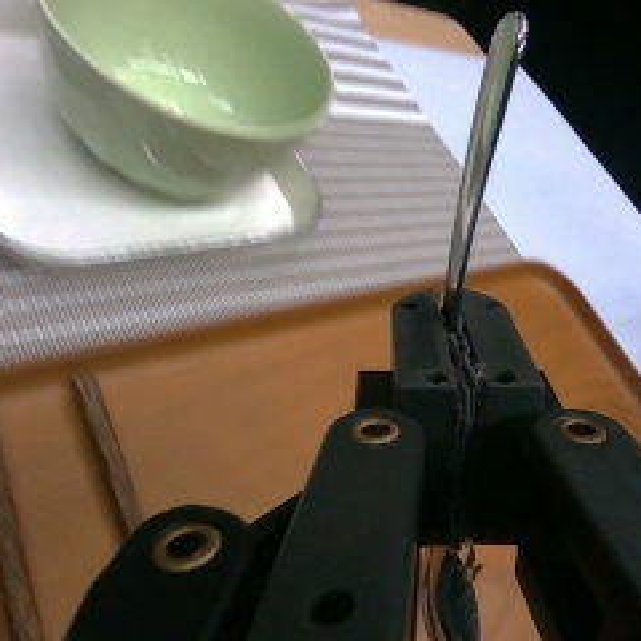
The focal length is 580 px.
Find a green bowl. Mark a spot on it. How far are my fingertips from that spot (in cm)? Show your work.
Where the fingertips would meet: pixel (439, 359), depth ≈ 11.4 cm
Green bowl: pixel (190, 78), depth ≈ 29.3 cm
Ahead = object depth - fingertip depth = 29.3 - 11.4 = 17.9 cm
Right of the fingertips ≈ -11.1 cm
Down from the fingertips ≈ -13.1 cm
Distance = sqrt(ahead^2 + right^2 + down^2) = sqrt(17.9^2 + (-11.1)^2 + (-13.1)^2) = 24.8 cm
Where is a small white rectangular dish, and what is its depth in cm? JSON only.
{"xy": [62, 212], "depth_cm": 23.2}
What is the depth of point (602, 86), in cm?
124.5
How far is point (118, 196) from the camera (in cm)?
25.1
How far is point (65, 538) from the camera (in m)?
0.170
